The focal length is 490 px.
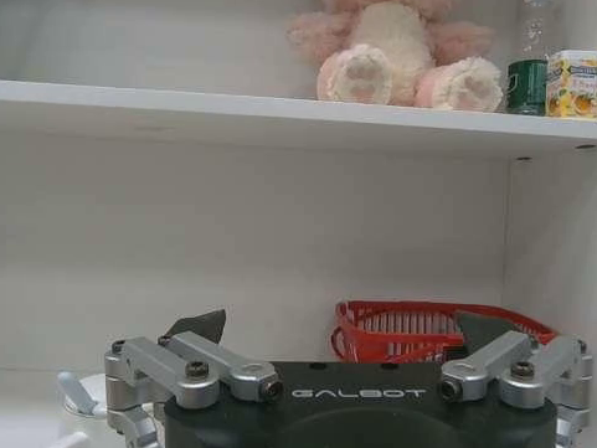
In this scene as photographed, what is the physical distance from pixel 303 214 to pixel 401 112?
10.70 inches

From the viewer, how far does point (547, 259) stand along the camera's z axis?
1.932ft

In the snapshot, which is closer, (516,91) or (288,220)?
(516,91)

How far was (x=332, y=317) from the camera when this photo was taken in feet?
2.29

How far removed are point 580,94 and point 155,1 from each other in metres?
0.56

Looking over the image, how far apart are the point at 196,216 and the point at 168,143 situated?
10.9 centimetres

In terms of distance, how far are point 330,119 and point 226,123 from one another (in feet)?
0.38

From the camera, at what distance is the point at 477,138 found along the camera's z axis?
503 mm

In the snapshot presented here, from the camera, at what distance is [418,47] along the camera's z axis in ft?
1.81

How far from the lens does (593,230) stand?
0.50m

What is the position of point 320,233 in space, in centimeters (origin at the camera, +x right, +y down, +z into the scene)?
(3.2, 1.4, 69.4)

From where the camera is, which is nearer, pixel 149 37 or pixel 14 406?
pixel 14 406

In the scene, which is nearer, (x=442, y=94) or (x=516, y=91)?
(x=442, y=94)

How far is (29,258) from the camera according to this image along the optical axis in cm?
68.2

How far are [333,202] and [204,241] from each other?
190mm

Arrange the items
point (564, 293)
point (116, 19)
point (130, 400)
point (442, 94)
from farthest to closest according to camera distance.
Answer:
point (116, 19), point (564, 293), point (442, 94), point (130, 400)

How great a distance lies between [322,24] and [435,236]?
336 millimetres

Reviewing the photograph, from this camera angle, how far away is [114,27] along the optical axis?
2.209 ft

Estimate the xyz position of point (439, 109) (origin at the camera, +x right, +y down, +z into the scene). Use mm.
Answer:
(145, -117, 487)

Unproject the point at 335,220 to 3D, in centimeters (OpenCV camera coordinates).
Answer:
(5.4, -0.6, 69.4)

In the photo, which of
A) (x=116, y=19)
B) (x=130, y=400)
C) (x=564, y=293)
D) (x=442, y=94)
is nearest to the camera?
(x=130, y=400)

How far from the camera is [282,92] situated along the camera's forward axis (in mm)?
682

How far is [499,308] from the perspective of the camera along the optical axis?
683 mm
